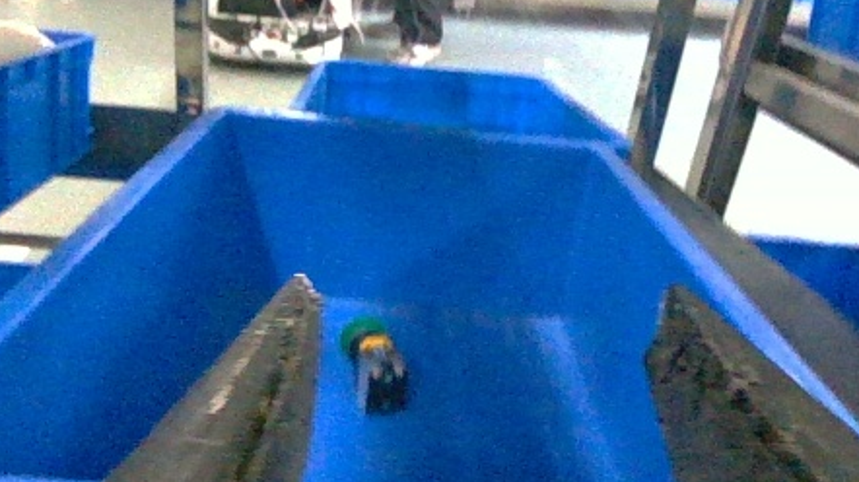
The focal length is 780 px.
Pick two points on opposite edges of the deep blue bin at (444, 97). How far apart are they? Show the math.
Physical size ≈ 36.9 cm
Opposite edges: (307, 80), (598, 118)
Size in pixels = √((598 − 307)² + (118 − 80)²) = 293 px
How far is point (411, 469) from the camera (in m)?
0.508
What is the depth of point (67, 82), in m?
1.017
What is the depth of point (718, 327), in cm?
8.9
